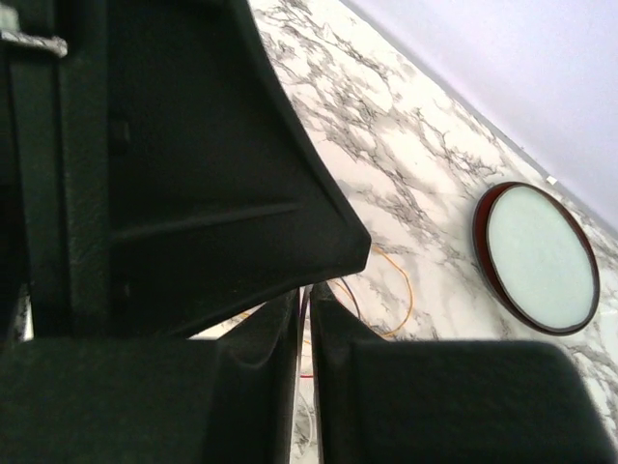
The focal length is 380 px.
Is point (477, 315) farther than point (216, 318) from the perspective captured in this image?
Yes

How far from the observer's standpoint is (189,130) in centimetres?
7.3

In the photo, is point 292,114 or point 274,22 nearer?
point 292,114

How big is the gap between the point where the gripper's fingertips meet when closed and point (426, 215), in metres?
0.364

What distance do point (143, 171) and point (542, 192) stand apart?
57.6 cm

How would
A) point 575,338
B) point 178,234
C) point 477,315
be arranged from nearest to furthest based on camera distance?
1. point 178,234
2. point 477,315
3. point 575,338

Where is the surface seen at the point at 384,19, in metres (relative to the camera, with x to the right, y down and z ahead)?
(0.115, -0.334, 0.587)

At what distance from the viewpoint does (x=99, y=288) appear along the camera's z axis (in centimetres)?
6.3

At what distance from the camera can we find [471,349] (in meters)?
0.033

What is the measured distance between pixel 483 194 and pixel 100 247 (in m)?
0.502

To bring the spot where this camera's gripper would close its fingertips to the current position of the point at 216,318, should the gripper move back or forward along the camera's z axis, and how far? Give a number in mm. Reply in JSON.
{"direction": "back", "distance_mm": 60}

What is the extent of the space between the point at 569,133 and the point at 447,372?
0.672 m

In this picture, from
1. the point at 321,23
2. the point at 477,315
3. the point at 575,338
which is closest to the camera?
the point at 477,315

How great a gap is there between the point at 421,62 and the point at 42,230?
632mm

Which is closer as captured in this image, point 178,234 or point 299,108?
point 178,234

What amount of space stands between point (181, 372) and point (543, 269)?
21.45 inches

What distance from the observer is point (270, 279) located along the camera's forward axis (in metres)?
0.101

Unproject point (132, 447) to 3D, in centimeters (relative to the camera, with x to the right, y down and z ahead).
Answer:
(-1.4, 1.6, 2.9)

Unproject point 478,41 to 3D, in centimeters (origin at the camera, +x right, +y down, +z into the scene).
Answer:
(24.2, -27.9, 54.3)

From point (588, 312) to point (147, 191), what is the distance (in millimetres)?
563

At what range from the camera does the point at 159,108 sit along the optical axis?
0.068 metres

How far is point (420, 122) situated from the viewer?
533 millimetres

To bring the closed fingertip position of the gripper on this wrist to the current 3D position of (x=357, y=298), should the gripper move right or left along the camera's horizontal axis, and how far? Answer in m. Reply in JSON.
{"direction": "right", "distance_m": 0.056}

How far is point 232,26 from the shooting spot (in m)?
0.066

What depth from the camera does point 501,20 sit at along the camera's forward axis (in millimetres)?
510

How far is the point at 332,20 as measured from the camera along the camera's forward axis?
546 mm

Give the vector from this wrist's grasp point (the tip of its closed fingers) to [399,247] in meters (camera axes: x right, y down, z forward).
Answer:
(0.110, -0.002, 0.298)
